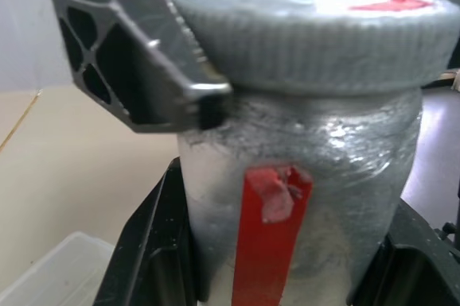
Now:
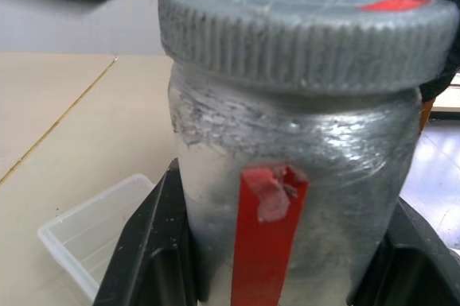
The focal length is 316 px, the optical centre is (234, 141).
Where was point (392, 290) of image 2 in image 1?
on the gripper
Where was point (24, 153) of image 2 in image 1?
out of view
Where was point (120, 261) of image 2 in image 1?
on the gripper
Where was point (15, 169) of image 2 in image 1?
out of view
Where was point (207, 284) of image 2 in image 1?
on the gripper
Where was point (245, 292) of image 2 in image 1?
on the gripper
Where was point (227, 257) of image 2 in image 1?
on the gripper
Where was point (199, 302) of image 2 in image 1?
on the gripper
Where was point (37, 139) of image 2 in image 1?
out of view
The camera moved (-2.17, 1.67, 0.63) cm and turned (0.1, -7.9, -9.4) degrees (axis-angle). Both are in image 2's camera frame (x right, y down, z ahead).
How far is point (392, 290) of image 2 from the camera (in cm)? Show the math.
Same point in image 1: it moves with the camera, so can't triangulate
Estimated depth ≈ 6.3 cm
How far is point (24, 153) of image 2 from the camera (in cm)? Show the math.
Same point in image 1: out of view, so can't triangulate
Estimated depth ≈ 33.0 cm
